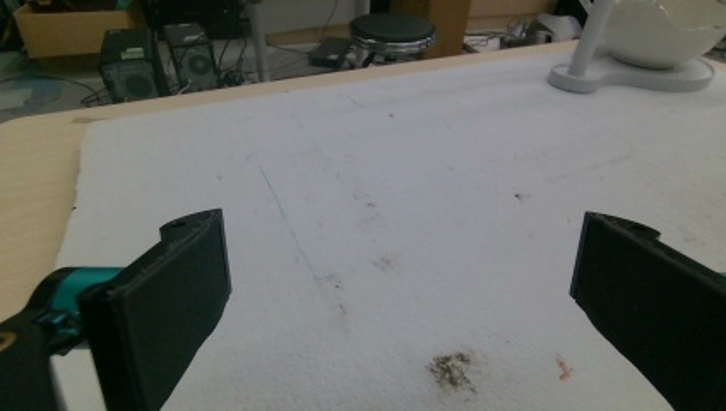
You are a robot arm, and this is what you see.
What's the camera's distance to the spot at x=223, y=353? Reply in plain English.
Answer:
182 mm.
For this image, determine the depth of the spot at x=624, y=233. Reply in plain English.
Answer:
It's about 79 mm away.
Which is the closer of the two, the spot at x=353, y=276 or the spot at x=651, y=220? Reply in plain English.
Answer:
It looks like the spot at x=353, y=276 is nearer.
Say the depth of the spot at x=115, y=216. Reply in plain English.
Answer:
The depth is 251 mm.
Say the depth of the spot at x=660, y=190. Reply in plain English.
Answer:
That's 302 mm.
